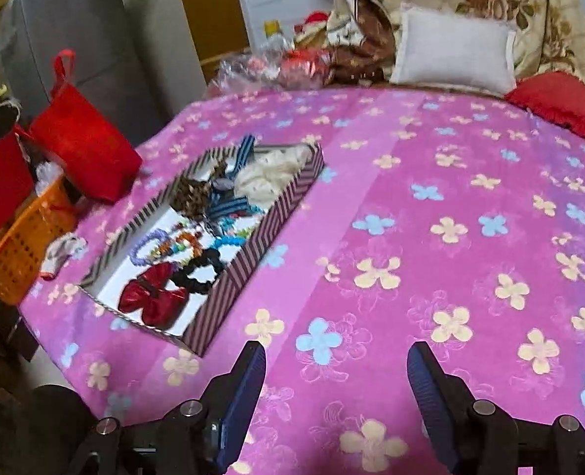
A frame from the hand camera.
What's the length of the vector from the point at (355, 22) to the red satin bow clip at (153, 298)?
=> Estimated: 106.1 centimetres.
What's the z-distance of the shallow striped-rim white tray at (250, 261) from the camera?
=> Around 31.2 centimetres.
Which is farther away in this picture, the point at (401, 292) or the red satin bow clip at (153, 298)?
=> the red satin bow clip at (153, 298)
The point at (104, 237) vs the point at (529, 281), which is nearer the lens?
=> The closer one is the point at (529, 281).
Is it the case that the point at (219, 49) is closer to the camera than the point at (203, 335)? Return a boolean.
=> false
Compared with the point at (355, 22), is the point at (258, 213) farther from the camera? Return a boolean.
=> false
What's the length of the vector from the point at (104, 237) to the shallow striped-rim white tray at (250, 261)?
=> It's about 34.1 centimetres.
